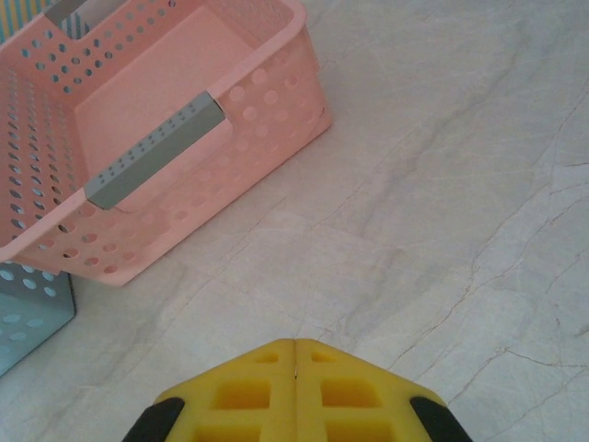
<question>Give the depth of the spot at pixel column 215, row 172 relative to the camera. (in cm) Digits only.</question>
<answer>21.9</answer>
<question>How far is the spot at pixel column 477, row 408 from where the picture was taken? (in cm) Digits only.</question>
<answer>14.8</answer>
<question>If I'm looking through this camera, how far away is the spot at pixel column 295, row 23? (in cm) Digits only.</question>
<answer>17.5</answer>
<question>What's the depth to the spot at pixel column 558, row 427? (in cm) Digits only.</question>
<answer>13.6</answer>
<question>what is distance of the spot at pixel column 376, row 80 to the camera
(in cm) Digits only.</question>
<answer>25.3</answer>
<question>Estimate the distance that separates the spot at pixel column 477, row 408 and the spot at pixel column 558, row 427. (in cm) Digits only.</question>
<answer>2.7</answer>
